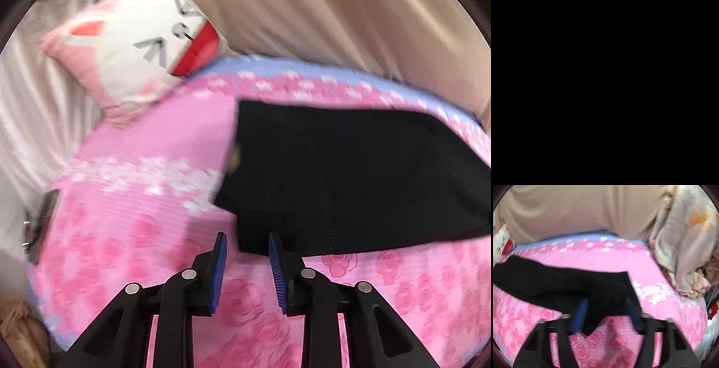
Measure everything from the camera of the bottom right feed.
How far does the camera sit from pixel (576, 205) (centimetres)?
29.0 centimetres

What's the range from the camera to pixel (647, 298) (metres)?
0.200 metres

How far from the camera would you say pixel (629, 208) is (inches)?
11.9 inches

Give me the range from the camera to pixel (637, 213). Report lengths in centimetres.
31.1 centimetres

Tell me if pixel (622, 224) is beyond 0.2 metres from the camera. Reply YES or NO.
YES

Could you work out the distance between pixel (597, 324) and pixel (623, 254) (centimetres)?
26.2 centimetres

